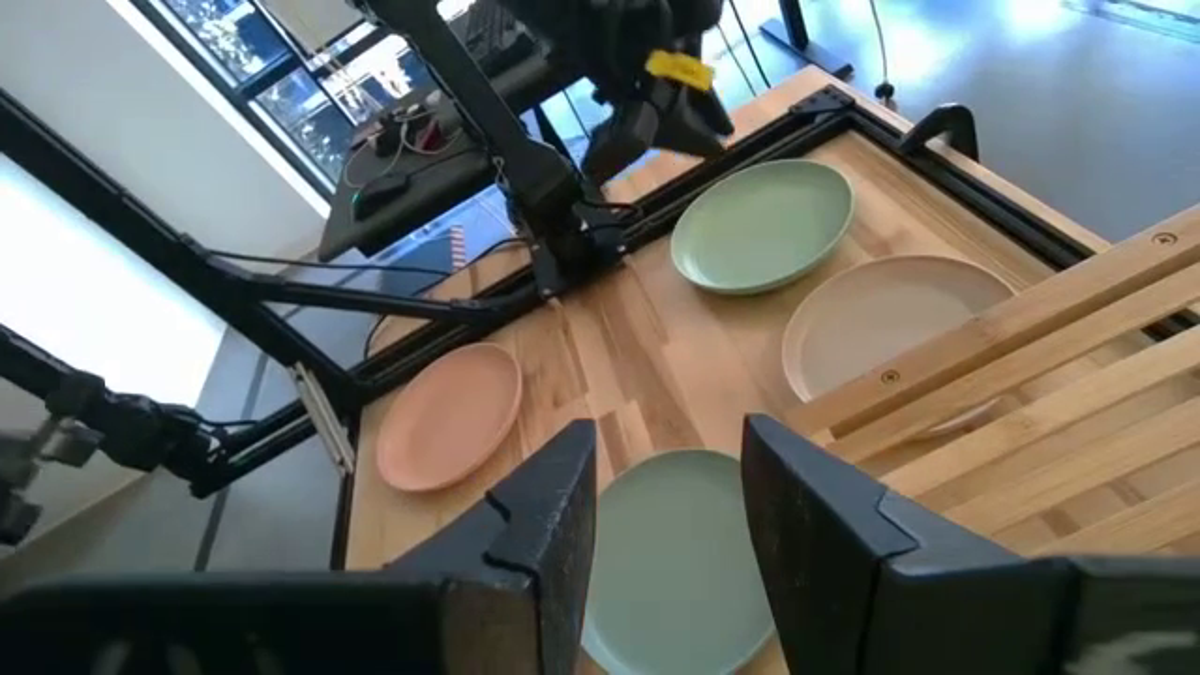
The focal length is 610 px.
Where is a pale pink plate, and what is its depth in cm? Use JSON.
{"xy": [452, 413], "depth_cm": 72.4}
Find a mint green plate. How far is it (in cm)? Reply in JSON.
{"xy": [764, 225], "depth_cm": 68.1}
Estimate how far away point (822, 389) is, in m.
0.516
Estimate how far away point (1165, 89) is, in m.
1.659
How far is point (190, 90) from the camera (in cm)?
298.7
